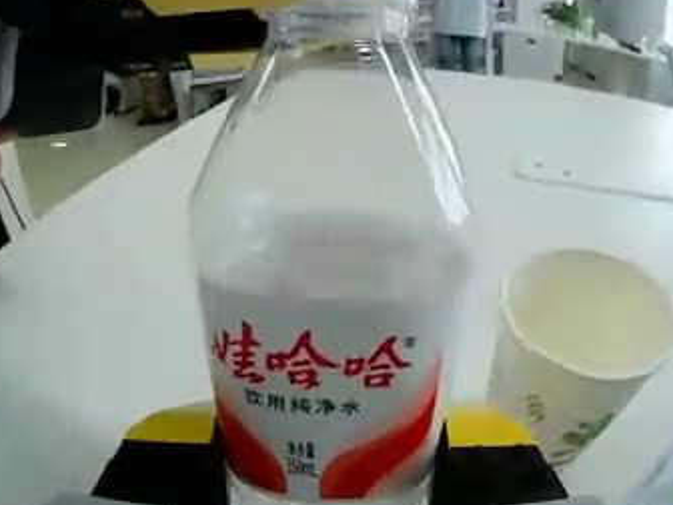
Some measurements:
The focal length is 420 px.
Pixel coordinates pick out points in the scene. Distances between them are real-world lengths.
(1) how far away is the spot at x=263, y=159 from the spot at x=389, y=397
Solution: Somewhere around 4.3 cm.
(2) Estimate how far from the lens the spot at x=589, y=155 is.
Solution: Approximately 45.7 cm.
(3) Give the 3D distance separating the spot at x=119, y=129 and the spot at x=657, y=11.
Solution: Just about 545.0 cm.
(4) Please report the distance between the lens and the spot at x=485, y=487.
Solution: 6.9 cm or so.
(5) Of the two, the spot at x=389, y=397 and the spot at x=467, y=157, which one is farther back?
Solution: That would be the spot at x=467, y=157.
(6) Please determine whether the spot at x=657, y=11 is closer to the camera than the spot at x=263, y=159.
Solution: No
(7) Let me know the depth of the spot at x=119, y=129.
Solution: Close to 322.8 cm.
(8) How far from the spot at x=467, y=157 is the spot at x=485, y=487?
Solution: My estimate is 41.8 cm.
